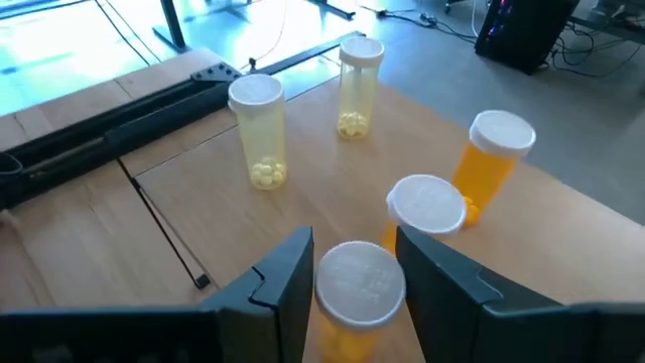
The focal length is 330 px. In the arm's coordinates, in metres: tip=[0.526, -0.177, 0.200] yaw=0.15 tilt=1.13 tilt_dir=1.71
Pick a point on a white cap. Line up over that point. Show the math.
White cap: pixel (360, 284)
Spot straight below the gripper: (350, 306)
Error right in the picture: about -0.002 m
Error up in the picture: about -0.021 m, ignoring height (the point only appears above the landing spot because of the viewpoint)
Picture right, in the arm's axes = (cos(yaw), sin(yaw)) = (cos(0.15), sin(0.15)) = (0.989, 0.149)
Picture up, in the arm's axes = (-sin(yaw), cos(yaw)) = (-0.149, 0.989)
Move = error right * picture right + error up * picture up = -0.002 * (0.989, 0.149) + (-0.021) * (-0.149, 0.989) = (0.001, -0.021) m
Target = tip + move = (0.526, -0.177) + (0.001, -0.021) = (0.527, -0.198) m
Length of the move = sqrt(0.001^2 + (-0.021)^2) = 0.021 m
Already lined up (within 0.02 m)? 0.021 >= 0.02, so no
